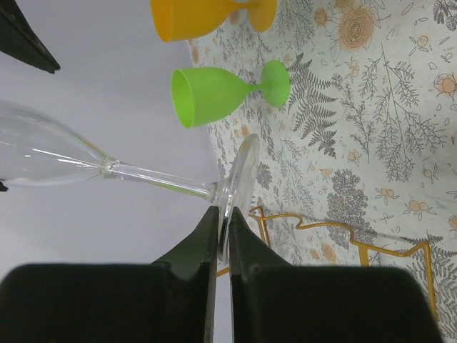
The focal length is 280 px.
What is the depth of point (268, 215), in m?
0.599
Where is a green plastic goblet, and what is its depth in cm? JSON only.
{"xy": [207, 93], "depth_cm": 36.4}
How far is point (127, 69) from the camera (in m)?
0.660
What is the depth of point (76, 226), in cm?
62.0
